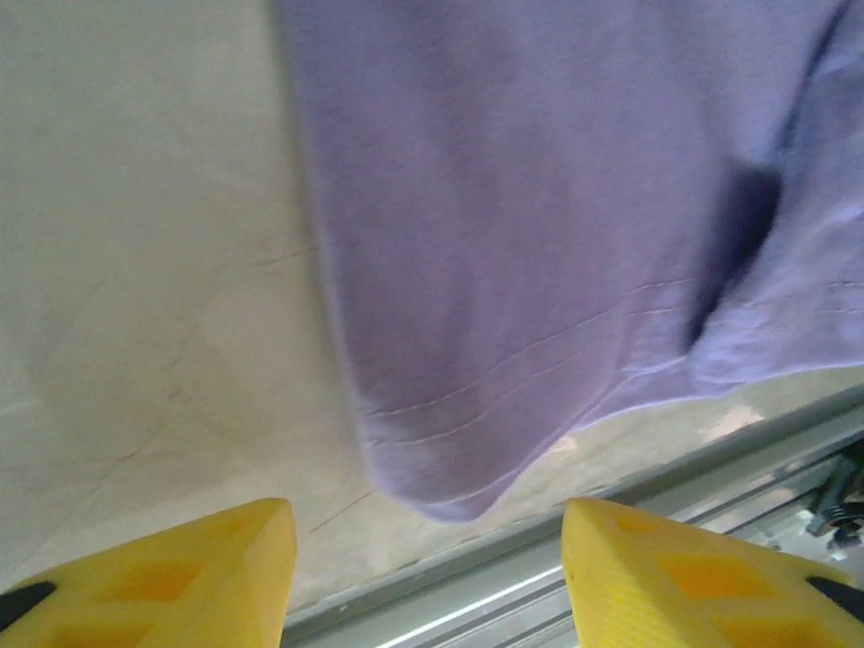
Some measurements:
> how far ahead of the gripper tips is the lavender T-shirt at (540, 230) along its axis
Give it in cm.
2.7 cm
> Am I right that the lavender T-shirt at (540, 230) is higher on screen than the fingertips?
Yes
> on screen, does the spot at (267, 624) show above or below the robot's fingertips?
Below
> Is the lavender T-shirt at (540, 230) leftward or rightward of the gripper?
Right
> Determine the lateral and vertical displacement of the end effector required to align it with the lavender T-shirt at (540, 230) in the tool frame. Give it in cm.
Right 2.1 cm, up 4.5 cm
